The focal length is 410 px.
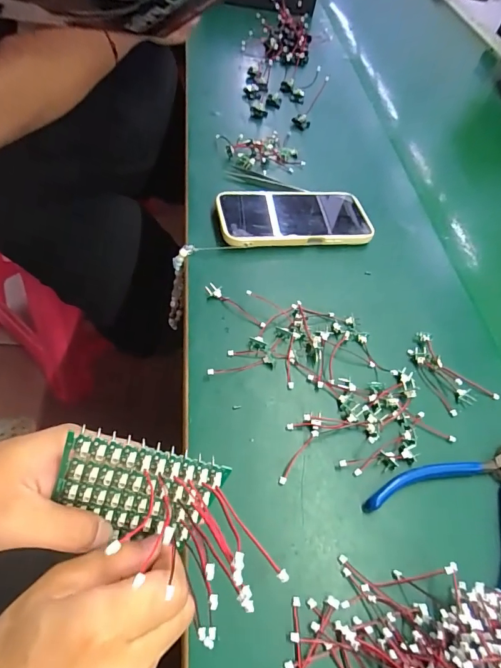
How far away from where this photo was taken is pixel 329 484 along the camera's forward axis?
299 mm

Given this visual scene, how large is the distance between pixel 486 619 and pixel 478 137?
977 mm

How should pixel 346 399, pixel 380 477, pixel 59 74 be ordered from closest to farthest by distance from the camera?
pixel 380 477 → pixel 346 399 → pixel 59 74

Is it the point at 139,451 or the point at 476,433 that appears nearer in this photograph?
the point at 139,451

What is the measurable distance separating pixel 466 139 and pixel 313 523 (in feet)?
3.20

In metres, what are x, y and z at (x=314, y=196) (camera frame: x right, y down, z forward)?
(0.073, -0.158, 0.498)

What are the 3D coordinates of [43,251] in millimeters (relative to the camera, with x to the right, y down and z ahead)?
(-328, -127, 633)

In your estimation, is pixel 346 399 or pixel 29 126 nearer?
pixel 346 399

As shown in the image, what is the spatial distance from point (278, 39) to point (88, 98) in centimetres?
36.2

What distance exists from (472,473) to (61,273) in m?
0.63

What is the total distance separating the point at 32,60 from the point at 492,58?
1.10 meters

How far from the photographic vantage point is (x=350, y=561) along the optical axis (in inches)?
10.51

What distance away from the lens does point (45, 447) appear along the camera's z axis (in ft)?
0.67

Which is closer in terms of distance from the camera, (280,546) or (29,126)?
(280,546)

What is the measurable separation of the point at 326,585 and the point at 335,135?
0.60 m

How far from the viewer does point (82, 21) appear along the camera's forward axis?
45.7 cm

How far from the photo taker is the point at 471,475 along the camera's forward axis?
32.4cm

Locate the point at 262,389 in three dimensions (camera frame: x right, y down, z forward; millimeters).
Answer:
(9, 48, 338)

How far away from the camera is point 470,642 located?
0.22m

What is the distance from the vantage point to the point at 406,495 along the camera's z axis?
0.31 meters

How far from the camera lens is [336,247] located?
0.46 meters

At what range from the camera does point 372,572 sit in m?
0.27

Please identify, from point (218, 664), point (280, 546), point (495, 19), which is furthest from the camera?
point (495, 19)
